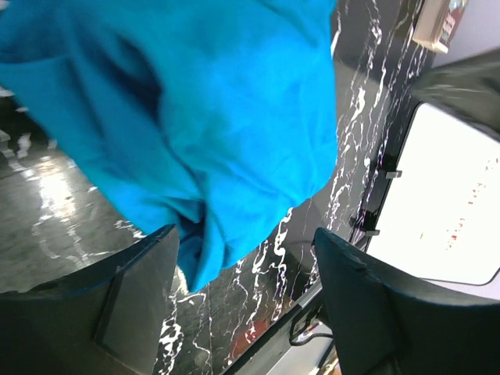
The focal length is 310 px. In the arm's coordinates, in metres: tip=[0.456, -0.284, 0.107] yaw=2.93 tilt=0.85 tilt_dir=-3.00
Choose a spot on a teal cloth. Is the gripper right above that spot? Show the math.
Teal cloth: pixel (191, 107)
Where the gripper would land: (204, 202)
Gap right in the image ≈ -0.003 m
Gap up in the image ≈ 0.055 m
Image right, in the arm's axes = (cos(yaw), sin(yaw)) = (cos(2.93), sin(2.93)) = (-0.978, 0.210)
Image up, in the arm's axes = (-sin(yaw), cos(yaw)) = (-0.210, -0.978)
Move = gap right · image right + gap up · image up = -0.003 · (-0.978, 0.210) + 0.055 · (-0.210, -0.978) = (-0.009, -0.054) m
Goal = tip + move = (0.456, -0.284) + (-0.009, -0.054) = (0.447, -0.338) m
Distance to move = √((-0.009)² + (-0.054)²) = 0.055 m
Lined up (within 0.02 m)? 0.055 ≥ 0.02, so no
